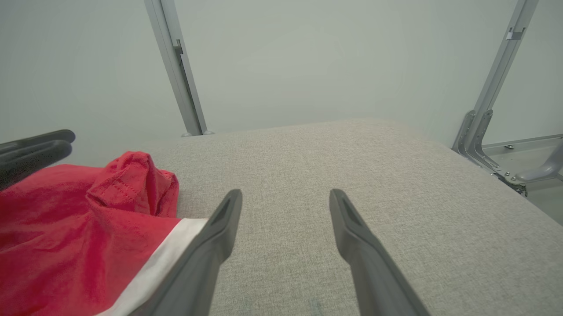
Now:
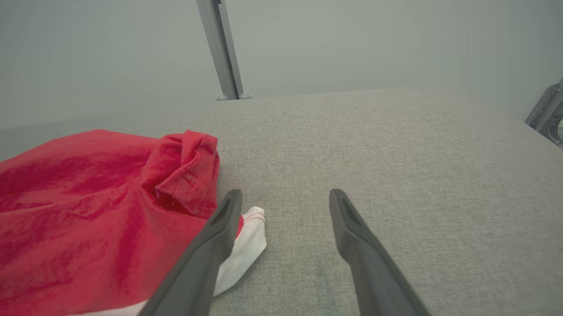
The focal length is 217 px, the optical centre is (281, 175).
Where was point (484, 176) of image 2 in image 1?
[399, 182]
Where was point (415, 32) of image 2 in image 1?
[351, 76]
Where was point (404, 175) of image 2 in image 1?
[337, 186]
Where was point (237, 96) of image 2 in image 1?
[201, 133]
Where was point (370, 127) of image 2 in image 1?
[311, 152]
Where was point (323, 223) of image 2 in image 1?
[270, 229]
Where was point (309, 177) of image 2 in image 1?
[259, 195]
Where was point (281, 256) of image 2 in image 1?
[233, 260]
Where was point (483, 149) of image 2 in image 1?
[399, 162]
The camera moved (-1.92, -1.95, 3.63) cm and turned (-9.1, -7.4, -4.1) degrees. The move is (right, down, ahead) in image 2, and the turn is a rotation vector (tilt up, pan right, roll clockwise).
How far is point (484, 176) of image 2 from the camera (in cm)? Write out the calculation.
Same point in image 1: (399, 182)
Lens distortion: too large to triangulate
Depth ≈ 19.4 cm
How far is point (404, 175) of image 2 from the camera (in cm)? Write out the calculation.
Same point in image 1: (337, 186)
Lens distortion: small
Corrected for the turn = (337, 186) rotated by (9.1, 7.4, 4.1) degrees = (369, 156)
Disparity in x = 369 - 404 = -35 px
Pixels from centre = 369 - 281 = 88 px
Depth = (focal length * move right - pixels from centre * move ahead) / disparity = (217 * (-1.92) - 88 * 3.63) / (-35) = (-416.64 - 319.44) / (-35) = -736.08 / (-35) = 21.0 cm
